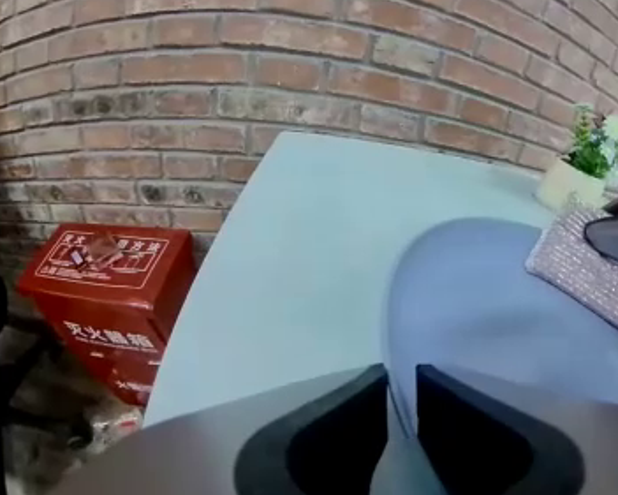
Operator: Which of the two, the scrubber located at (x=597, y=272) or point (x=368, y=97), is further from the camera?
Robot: Point (x=368, y=97) is further.
